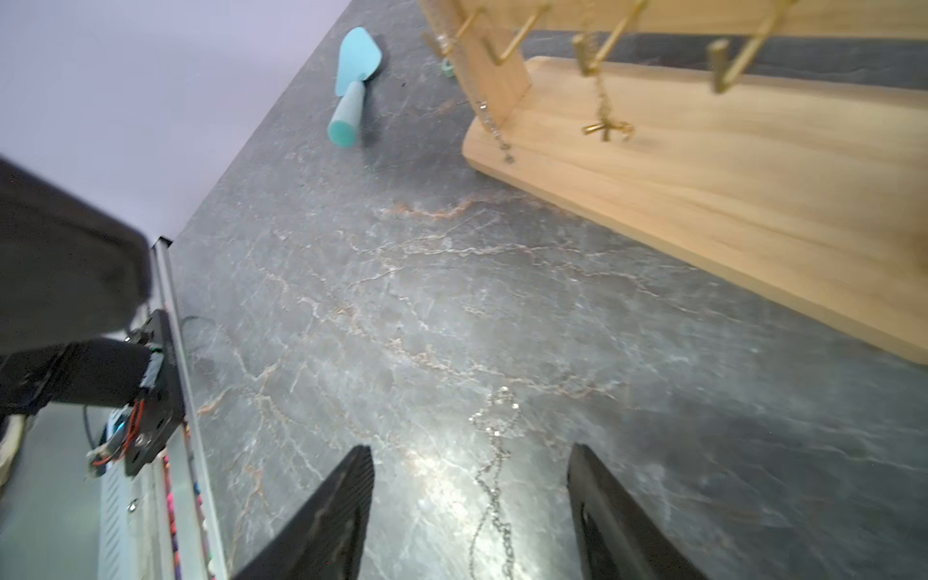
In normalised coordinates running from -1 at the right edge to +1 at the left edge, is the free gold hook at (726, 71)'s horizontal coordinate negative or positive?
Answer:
negative
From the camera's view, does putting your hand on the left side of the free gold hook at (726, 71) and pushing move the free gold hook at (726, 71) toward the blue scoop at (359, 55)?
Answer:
no
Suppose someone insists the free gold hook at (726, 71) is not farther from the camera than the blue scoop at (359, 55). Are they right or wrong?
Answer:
right
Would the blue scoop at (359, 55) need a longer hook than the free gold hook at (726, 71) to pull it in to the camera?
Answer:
yes
